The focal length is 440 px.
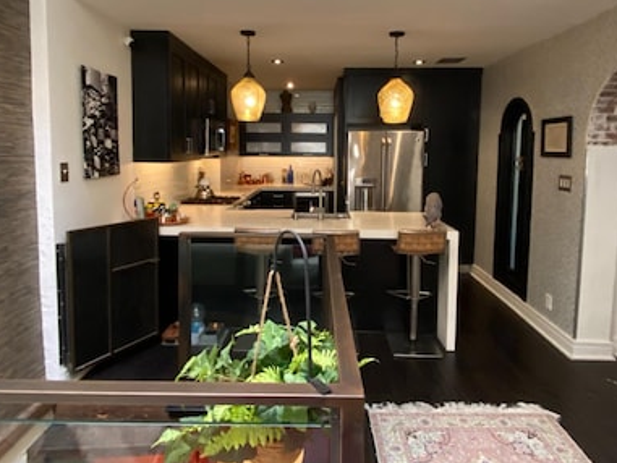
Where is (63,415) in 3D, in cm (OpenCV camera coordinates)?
(-61, 45, 116)

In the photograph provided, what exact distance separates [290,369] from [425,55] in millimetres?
4066

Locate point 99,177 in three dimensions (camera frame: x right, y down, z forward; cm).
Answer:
(-151, -41, 318)

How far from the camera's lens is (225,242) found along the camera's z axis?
10.7ft

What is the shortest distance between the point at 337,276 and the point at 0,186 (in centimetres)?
190

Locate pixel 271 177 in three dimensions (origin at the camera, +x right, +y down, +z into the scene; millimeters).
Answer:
(-627, -949, 7377)

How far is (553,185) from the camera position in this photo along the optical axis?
3670 millimetres

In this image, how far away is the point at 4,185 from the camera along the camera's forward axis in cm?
236

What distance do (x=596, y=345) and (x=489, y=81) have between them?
9.88 feet

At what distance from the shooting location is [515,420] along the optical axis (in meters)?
2.62

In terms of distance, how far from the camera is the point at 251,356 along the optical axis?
139 centimetres

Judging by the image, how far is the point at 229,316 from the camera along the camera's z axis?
3.59 m

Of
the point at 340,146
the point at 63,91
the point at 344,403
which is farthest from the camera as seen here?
the point at 340,146

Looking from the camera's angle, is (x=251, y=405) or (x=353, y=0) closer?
(x=251, y=405)

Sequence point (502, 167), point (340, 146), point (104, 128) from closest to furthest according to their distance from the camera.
1. point (104, 128)
2. point (502, 167)
3. point (340, 146)

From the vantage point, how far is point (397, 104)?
12.2 ft

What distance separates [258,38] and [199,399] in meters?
3.61

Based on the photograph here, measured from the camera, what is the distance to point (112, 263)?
312 centimetres

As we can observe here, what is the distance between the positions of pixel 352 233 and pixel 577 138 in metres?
1.90

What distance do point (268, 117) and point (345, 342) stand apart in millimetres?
6103

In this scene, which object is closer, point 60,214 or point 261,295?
point 60,214

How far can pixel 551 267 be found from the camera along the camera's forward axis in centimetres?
371

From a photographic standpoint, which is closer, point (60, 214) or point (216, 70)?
point (60, 214)
